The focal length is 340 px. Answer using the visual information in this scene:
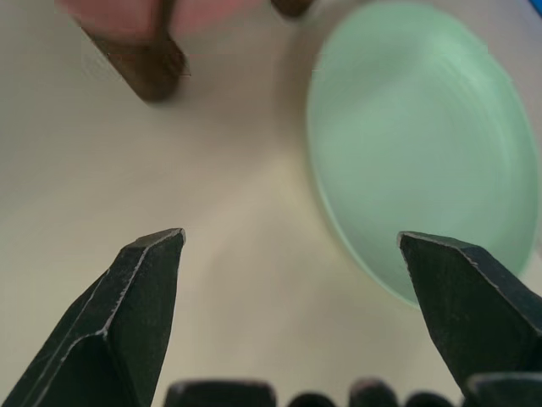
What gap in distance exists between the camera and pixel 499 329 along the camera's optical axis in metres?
0.063

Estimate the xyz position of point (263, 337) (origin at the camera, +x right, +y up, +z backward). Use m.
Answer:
(-0.001, -0.060, -0.152)

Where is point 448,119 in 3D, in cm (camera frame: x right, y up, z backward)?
(12.9, 6.1, -23.5)

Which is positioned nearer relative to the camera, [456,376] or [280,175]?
[456,376]

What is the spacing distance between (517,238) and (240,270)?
204 mm

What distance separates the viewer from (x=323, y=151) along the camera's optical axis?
7.17 inches

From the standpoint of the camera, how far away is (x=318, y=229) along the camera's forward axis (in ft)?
0.577

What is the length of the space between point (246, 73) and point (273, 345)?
0.136m

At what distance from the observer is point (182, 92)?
159 millimetres

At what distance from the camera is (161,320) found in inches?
3.11

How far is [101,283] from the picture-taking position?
6.6 centimetres

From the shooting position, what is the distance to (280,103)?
18.1 cm

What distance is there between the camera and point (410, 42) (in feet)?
0.726

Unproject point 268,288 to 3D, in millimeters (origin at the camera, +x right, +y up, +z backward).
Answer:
(1, -39, -159)

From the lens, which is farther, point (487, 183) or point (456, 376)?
point (487, 183)

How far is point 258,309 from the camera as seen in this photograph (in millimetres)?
154

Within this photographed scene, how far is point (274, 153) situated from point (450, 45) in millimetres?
162

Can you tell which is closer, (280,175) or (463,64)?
(280,175)

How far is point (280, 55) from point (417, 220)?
130 millimetres

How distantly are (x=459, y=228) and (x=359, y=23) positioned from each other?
0.147 m

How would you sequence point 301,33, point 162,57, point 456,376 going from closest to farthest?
point 456,376
point 162,57
point 301,33

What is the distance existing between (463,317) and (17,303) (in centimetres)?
14.2

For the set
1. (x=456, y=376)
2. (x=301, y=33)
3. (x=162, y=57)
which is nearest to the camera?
(x=456, y=376)
